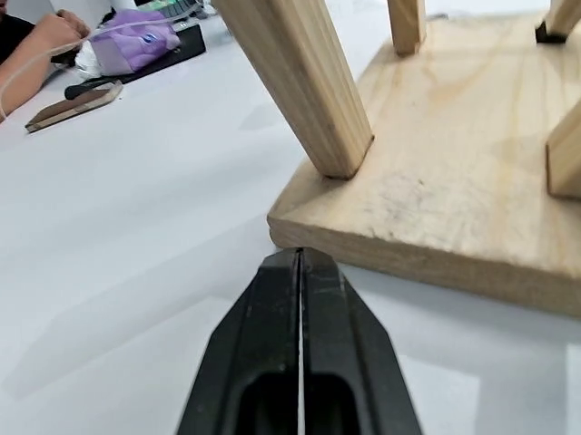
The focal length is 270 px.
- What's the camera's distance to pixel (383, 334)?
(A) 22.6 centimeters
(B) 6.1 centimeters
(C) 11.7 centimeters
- (B) 6.1 centimeters
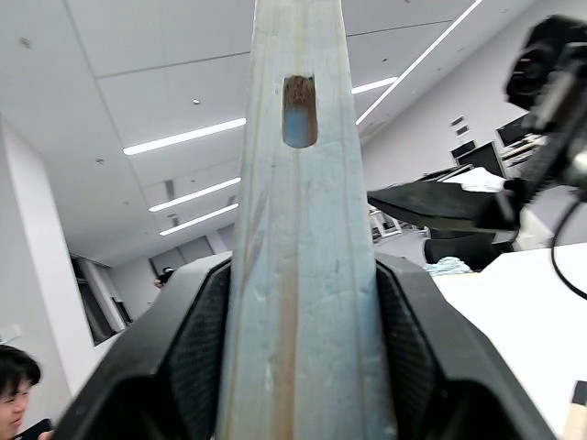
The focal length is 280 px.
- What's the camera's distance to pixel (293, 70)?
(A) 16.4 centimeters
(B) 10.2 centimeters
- (B) 10.2 centimeters
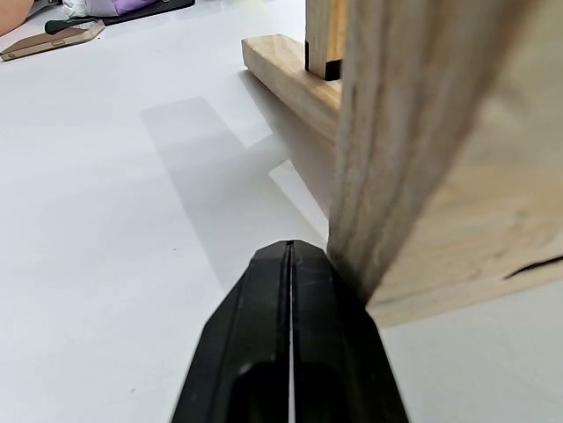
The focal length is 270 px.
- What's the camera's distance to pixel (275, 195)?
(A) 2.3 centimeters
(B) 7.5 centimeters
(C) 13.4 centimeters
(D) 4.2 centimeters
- (C) 13.4 centimeters
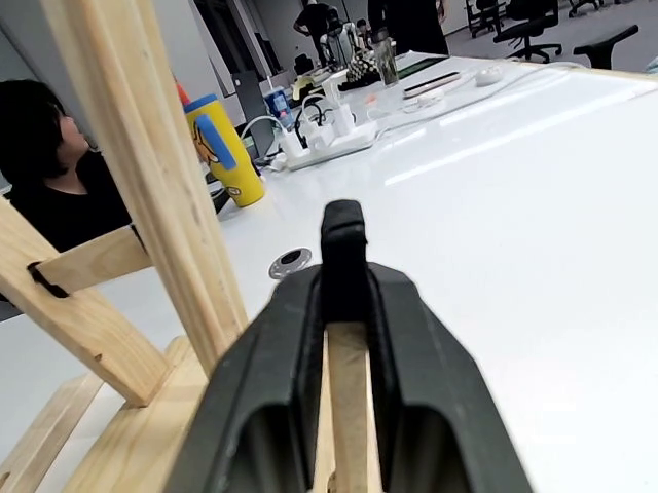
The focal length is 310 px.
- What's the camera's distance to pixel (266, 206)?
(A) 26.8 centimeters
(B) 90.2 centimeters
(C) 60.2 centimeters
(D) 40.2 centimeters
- (C) 60.2 centimeters
